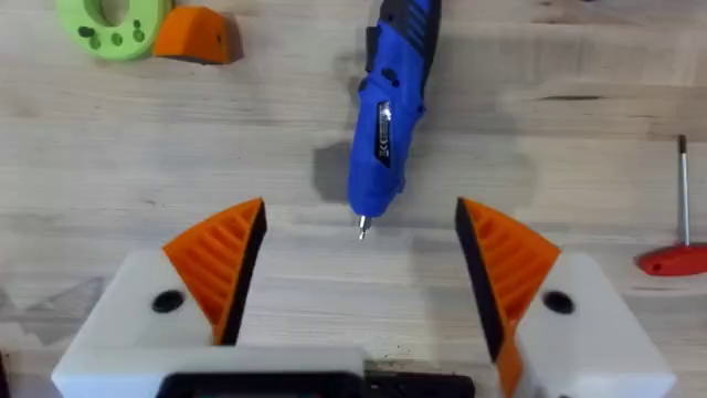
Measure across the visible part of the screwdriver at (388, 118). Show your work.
True span ≈ 4.5 cm
Endpoints: (359, 114), (416, 122)
Apparent span = √((416 - 359)² + (122 - 114)²) = 58 px
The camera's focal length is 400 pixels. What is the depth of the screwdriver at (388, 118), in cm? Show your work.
Distance = focal length · true span / apparent span = 400 · 4.5 / 58 = 31.0 cm
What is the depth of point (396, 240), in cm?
38.1
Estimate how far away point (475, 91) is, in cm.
34.4
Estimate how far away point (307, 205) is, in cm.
37.5
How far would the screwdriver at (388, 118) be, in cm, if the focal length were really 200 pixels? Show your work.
Distance = focal length · true span / apparent span = 200 · 4.5 / 58 = 15.5 cm
